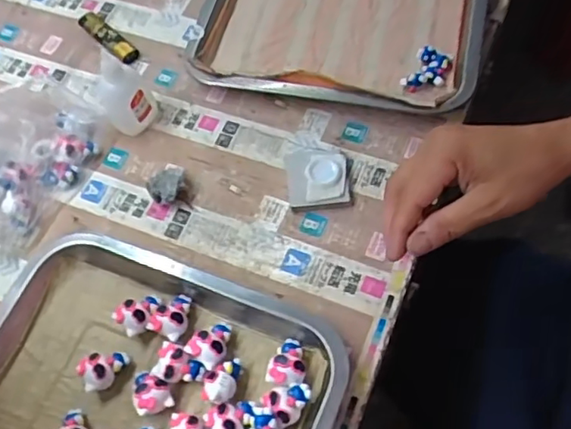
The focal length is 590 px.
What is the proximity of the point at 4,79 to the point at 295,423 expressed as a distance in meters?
0.43

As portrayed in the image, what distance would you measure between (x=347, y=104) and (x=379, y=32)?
0.322 ft

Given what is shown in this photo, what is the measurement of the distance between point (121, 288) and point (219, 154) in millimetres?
140

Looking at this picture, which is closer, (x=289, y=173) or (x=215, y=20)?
(x=289, y=173)

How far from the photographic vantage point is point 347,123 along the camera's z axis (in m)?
0.52

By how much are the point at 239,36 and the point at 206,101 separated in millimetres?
73

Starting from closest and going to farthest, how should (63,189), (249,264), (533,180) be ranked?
(533,180)
(249,264)
(63,189)

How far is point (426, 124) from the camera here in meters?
0.50

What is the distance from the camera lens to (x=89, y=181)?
1.703 feet

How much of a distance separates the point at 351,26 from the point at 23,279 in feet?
1.20

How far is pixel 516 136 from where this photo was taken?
1.241 ft

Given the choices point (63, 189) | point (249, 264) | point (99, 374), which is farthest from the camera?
point (63, 189)

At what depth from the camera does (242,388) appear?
1.379 feet

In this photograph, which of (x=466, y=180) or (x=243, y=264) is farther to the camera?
(x=243, y=264)

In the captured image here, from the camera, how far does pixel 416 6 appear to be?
569 millimetres

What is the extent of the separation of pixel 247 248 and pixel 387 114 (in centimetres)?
16.7

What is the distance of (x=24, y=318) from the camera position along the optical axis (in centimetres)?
46.2

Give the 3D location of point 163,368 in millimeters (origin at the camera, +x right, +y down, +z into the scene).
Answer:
(-86, 109, 418)

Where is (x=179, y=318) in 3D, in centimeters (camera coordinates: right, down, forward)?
(-7.7, 7.6, 43.3)

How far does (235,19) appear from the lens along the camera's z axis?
22.33 inches

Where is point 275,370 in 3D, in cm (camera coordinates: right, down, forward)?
(-0.7, 10.6, 40.6)

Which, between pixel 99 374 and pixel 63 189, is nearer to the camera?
pixel 99 374

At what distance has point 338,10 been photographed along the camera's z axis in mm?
570
